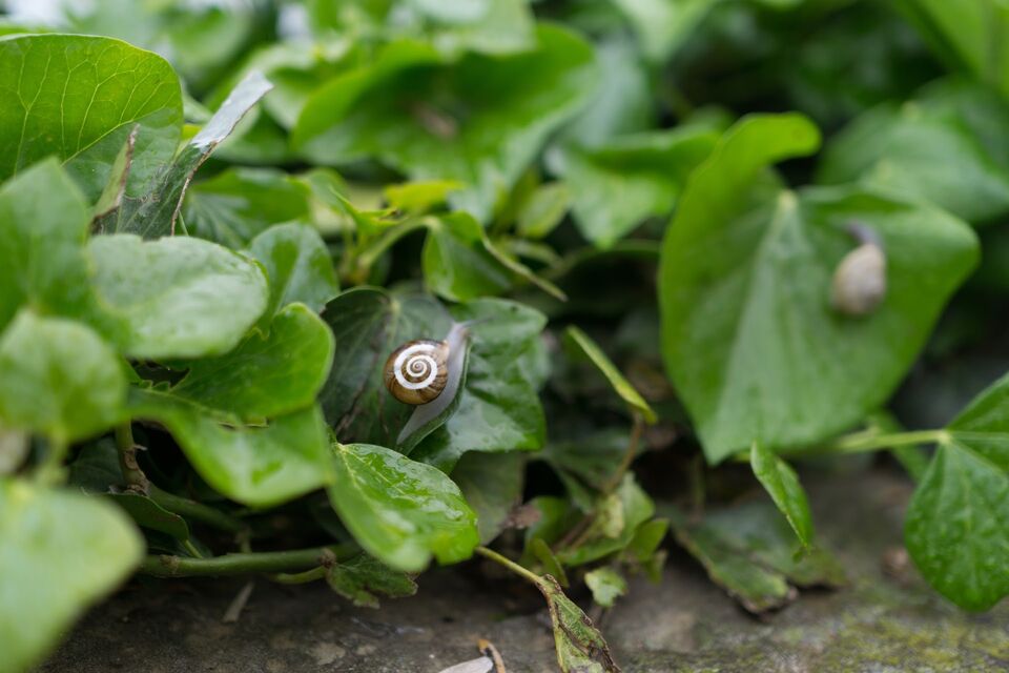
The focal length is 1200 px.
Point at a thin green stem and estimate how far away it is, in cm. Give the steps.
Pixel: (861, 443)
Opposite edges: (733, 457), (947, 432)
Apparent size = √((947 − 733)² + (457 − 432)²) = 215 px
Physical size ≈ 4.7 cm
Distance from the camera = focal length × physical size ÷ apparent size = 1200 × 4.7 ÷ 215 = 26.2 cm
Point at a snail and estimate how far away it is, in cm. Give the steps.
Pixel: (427, 375)
Opposite edges: (396, 443), (458, 323)
Apparent size = √((458 − 396)² + (443 − 323)²) = 135 px
Physical size ≈ 2.4 cm
Distance from the camera = focal length × physical size ÷ apparent size = 1200 × 2.4 ÷ 135 = 21.3 cm
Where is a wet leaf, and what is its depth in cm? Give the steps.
Pixel: (785, 294)
Opposite edges: (716, 462), (817, 134)
Apparent size = √((817 − 716)² + (462 − 134)²) = 343 px
Physical size ≈ 7.9 cm
Distance from the camera = focal length × physical size ÷ apparent size = 1200 × 7.9 ÷ 343 = 27.6 cm
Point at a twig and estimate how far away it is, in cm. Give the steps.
Pixel: (245, 562)
Opposite edges: (142, 570), (356, 551)
Apparent size = √((356 − 142)² + (570 − 551)²) = 215 px
Physical size ≈ 3.8 cm
Distance from the camera = focal length × physical size ÷ apparent size = 1200 × 3.8 ÷ 215 = 21.2 cm
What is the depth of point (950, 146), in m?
0.304
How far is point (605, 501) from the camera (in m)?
0.242
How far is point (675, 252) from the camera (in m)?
0.269
